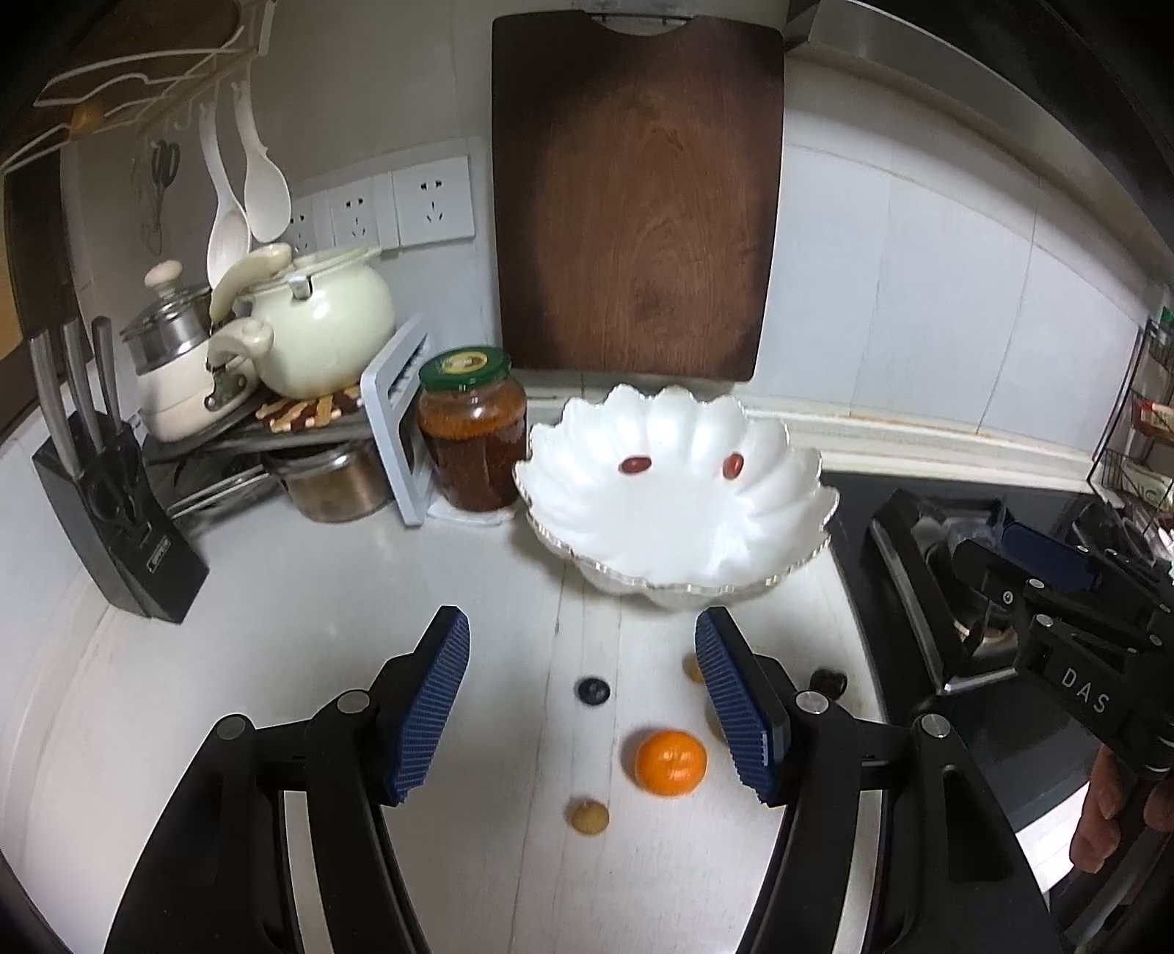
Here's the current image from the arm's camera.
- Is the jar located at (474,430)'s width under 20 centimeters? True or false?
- true
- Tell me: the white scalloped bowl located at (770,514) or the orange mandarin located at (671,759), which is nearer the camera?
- the orange mandarin
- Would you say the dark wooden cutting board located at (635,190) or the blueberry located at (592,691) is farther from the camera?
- the dark wooden cutting board
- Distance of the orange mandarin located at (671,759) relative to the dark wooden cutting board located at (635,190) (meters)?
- roughly 0.447 meters
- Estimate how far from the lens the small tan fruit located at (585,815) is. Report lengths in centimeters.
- roughly 21.6 centimeters
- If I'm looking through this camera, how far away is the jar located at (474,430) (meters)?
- roughly 0.371 meters
